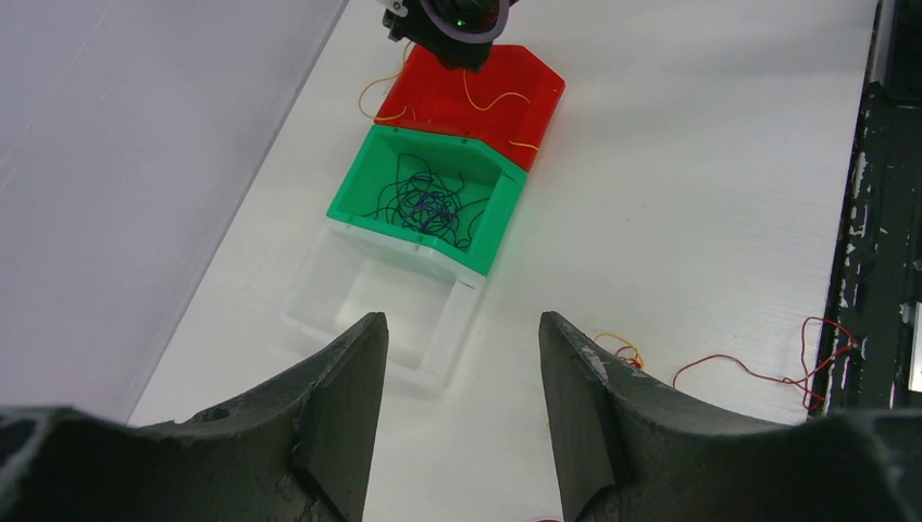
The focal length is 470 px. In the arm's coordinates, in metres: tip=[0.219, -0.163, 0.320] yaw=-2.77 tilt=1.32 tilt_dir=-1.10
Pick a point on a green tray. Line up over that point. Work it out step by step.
Green tray: at (478, 174)
Spot straight below the gripper: (597, 414)
Offset right in the image ≈ -0.094 m
Offset up in the image ≈ 0.255 m
Image right, in the arm's axes = (cos(yaw), sin(yaw)) = (cos(-2.77), sin(-2.77)) = (-0.932, -0.363)
Image up, in the arm's axes = (-sin(yaw), cos(yaw)) = (0.363, -0.932)
Move = offset right · image right + offset up · image up = -0.094 · (-0.932, -0.363) + 0.255 · (0.363, -0.932) = (0.180, -0.204) m
Target = tip + move = (0.219, -0.163) + (0.180, -0.204) = (0.399, -0.367) m
Length of the move = √(0.180² + (-0.204)²) = 0.272 m
Already lined up (within 0.02 m)? 0.272 ≥ 0.02, so no
